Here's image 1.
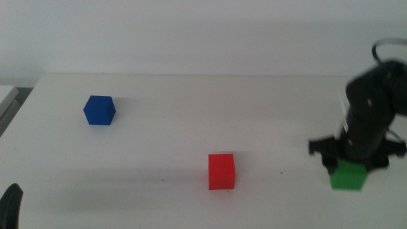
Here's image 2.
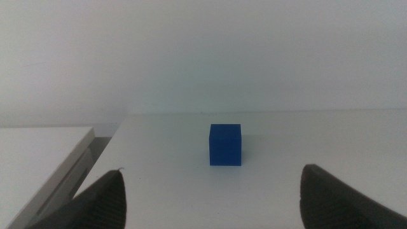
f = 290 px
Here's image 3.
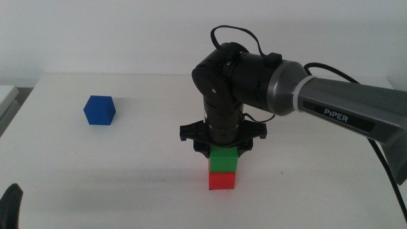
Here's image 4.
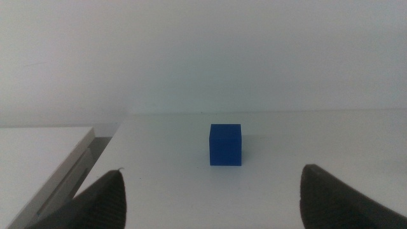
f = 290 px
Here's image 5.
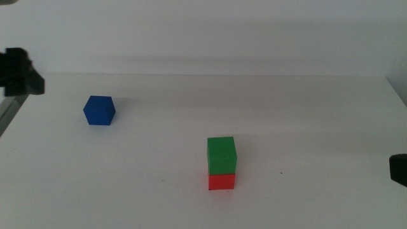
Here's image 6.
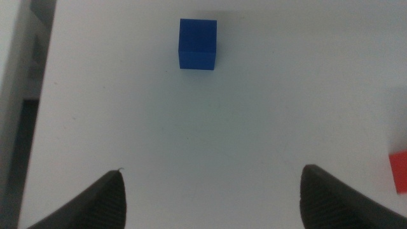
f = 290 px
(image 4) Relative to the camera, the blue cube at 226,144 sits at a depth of 17 inches.
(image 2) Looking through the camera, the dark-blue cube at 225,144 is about 17 inches away.
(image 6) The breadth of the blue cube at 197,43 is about 2 inches.
